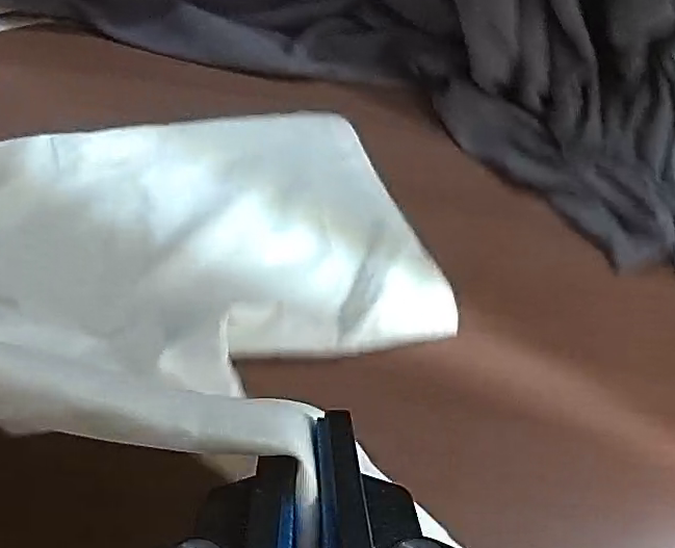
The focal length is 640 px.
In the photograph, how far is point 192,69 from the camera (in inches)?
20.88

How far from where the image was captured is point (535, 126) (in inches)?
19.35

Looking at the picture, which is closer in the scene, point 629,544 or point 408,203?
point 629,544

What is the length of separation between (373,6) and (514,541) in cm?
44.4

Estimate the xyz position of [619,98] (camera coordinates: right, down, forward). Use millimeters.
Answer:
(221, -134, 452)

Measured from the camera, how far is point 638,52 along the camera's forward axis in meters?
0.417

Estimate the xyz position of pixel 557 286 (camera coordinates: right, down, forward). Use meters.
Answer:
(0.151, 0.009, 0.422)

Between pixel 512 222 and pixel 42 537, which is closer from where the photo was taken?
pixel 42 537

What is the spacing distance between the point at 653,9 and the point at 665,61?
63 millimetres

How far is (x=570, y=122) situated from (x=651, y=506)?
29.0cm

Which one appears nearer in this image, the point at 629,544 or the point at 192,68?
the point at 629,544

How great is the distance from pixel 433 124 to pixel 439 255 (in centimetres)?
15.0

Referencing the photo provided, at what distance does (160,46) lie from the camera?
0.537 meters

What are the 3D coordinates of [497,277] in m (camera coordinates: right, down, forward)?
(0.107, 0.003, 0.418)

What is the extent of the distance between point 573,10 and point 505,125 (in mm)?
122

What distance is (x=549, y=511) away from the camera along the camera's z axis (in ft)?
1.022

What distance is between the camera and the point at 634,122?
44.5 centimetres

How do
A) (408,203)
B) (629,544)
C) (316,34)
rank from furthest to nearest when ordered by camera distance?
(316,34) → (408,203) → (629,544)

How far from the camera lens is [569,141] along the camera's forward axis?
1.559ft

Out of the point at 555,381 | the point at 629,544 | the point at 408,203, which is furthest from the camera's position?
the point at 408,203

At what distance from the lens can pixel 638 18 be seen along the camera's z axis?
1.238 ft

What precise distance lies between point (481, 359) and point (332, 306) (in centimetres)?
9.4

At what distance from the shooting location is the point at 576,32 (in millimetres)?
413
